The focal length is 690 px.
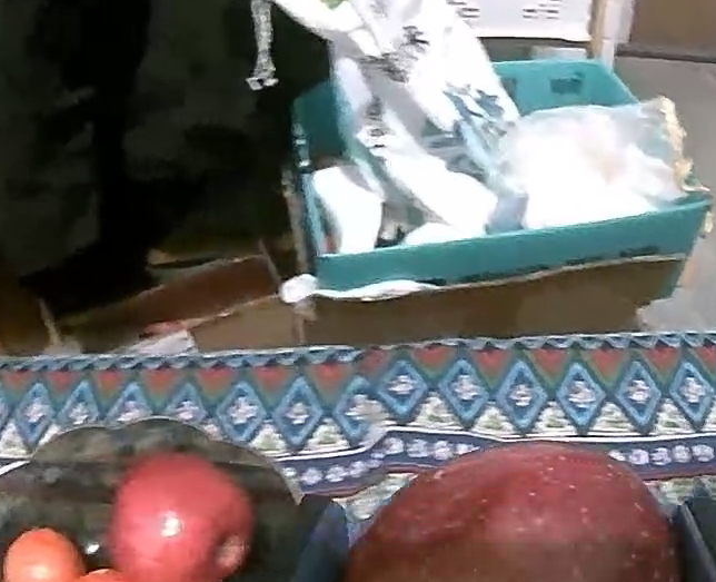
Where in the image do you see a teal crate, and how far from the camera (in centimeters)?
(508,248), 53.4 centimeters

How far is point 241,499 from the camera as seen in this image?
1.017 feet

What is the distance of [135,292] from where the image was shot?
2.764 ft

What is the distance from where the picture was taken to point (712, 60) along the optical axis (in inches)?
62.17

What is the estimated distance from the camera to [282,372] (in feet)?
1.34

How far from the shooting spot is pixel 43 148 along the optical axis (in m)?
0.53

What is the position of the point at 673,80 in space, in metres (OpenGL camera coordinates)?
(0.745, 0.527, -1.480)

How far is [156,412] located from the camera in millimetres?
400

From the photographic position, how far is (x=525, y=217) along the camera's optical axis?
0.57 meters

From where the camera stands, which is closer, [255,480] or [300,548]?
[300,548]

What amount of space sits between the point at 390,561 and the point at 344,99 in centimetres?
49.7

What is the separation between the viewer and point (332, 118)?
2.216ft

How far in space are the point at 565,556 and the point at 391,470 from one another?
26.7 cm

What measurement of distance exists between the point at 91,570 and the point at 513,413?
10.01 inches

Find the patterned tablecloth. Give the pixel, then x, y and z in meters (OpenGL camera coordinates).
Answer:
(619, 404), at (0.153, -0.067, -0.377)

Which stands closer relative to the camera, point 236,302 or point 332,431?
point 332,431

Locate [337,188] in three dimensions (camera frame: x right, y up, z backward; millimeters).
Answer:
(-20, 94, -630)

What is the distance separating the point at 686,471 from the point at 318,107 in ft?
1.60
